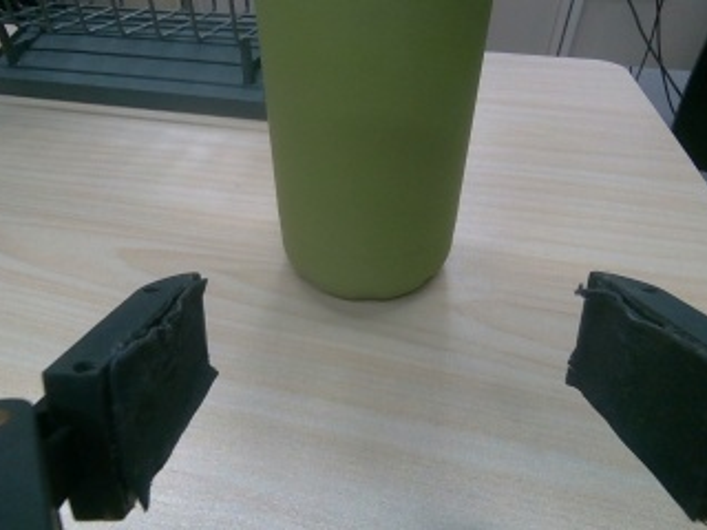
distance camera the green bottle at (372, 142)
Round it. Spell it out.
Fifteen centimetres
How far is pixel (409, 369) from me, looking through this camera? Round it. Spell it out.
Seventeen centimetres
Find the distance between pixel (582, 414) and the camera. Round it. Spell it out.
Fifteen centimetres
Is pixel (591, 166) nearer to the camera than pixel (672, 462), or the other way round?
Pixel (672, 462)
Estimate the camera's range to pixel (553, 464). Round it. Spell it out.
Fourteen centimetres
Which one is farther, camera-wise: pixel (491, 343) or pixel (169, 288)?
Pixel (491, 343)
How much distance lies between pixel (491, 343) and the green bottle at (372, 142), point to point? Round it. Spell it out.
Eight centimetres
